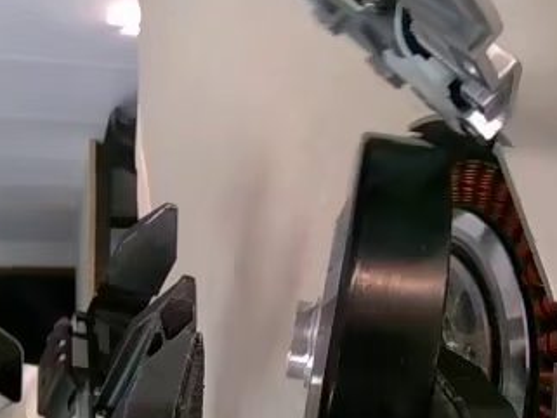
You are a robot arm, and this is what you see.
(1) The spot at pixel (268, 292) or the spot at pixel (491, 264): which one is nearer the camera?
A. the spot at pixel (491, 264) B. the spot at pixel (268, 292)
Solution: A
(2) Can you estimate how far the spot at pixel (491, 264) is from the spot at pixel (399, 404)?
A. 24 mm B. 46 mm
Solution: B
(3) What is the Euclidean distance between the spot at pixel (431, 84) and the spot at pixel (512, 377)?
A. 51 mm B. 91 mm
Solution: A
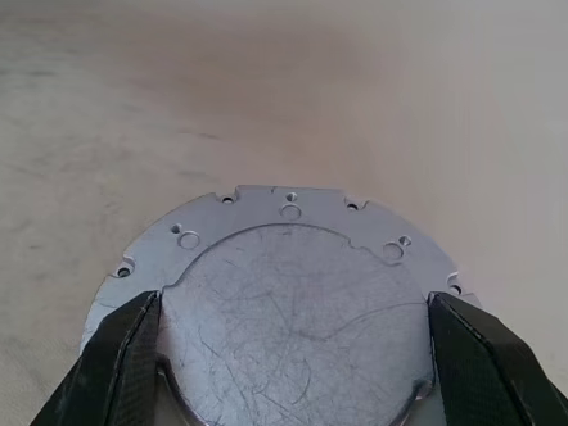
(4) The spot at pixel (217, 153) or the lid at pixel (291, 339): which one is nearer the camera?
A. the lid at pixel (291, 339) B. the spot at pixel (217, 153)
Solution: A
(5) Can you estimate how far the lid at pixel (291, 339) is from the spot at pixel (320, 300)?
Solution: 11 mm
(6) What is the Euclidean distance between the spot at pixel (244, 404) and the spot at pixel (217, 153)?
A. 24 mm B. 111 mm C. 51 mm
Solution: B
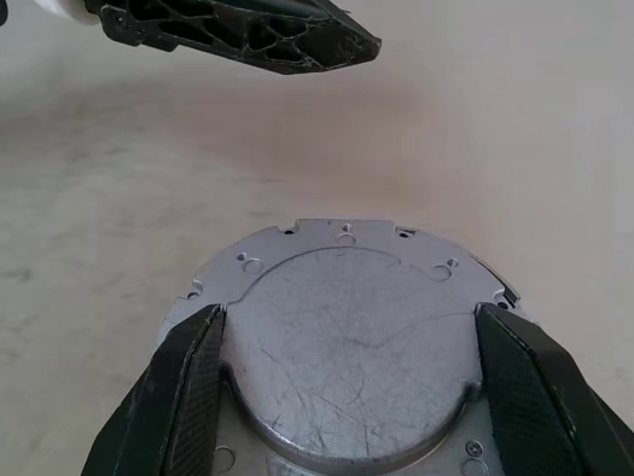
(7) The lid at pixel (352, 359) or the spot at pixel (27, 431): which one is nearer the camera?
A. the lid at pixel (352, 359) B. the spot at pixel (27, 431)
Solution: A
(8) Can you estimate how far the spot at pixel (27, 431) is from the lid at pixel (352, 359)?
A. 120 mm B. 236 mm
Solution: A
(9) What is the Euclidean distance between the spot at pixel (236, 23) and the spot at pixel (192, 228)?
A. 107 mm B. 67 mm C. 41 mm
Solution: A
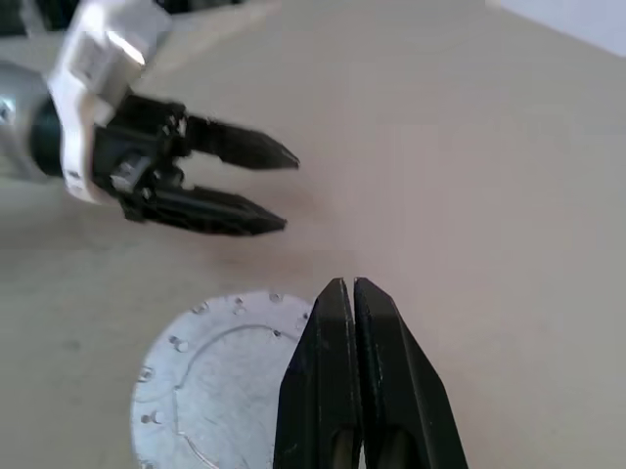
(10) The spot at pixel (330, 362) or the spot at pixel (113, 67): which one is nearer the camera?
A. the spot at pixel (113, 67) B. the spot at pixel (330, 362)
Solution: B
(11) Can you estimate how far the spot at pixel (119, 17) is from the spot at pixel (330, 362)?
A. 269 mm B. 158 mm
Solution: B
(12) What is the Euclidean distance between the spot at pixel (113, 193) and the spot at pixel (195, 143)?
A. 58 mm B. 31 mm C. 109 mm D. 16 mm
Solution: A
